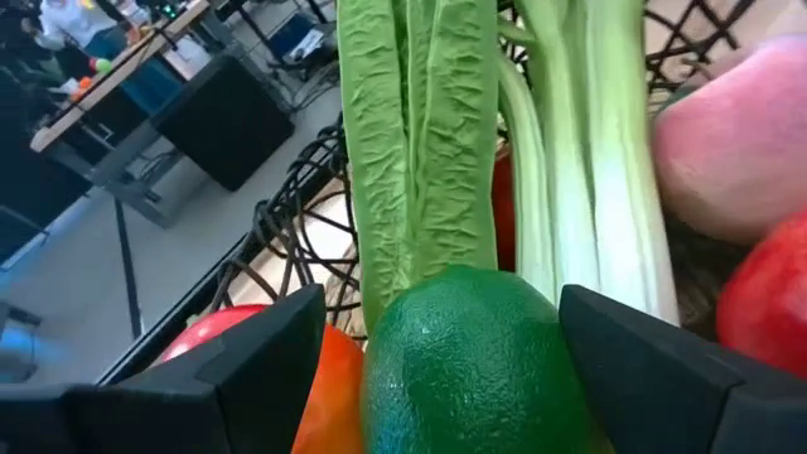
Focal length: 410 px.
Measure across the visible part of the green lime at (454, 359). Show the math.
Actual size ≈ 5.6 cm
Edge pixels: (367, 359), (570, 359)
Size in pixels = 570 - 367 = 203 px
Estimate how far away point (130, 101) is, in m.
2.629
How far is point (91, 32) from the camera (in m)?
2.434
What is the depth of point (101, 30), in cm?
245.5
